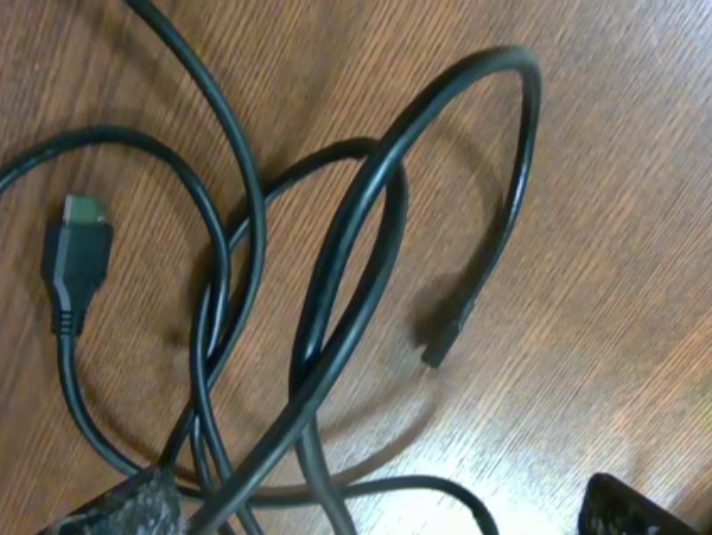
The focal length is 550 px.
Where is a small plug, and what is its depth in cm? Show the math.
Pixel: (76, 235)
Edge pixels: (65, 334), (84, 198)
Span in pixels = √((84 - 65)² + (334 - 198)²) = 137 px
Real span ≈ 4.9 cm
Depth = focal length × real span / span in pixels = 550 × 4.9 / 137 = 19.7 cm
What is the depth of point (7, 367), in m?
0.218
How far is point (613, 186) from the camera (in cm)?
20.5
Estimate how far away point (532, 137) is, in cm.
18.3
